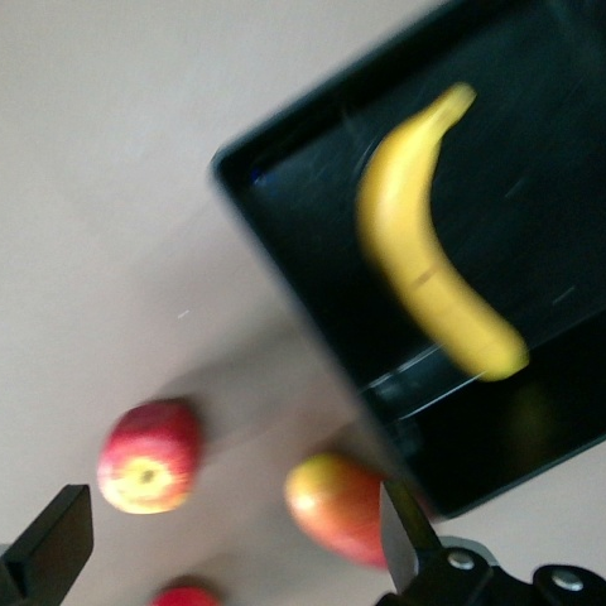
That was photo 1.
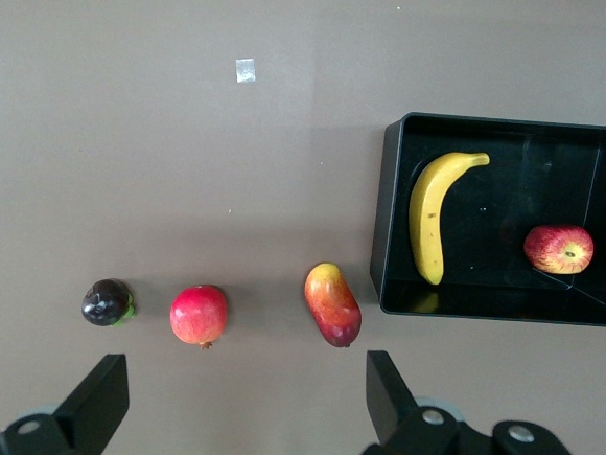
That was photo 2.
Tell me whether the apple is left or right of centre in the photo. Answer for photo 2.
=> Right
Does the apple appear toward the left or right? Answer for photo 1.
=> Left
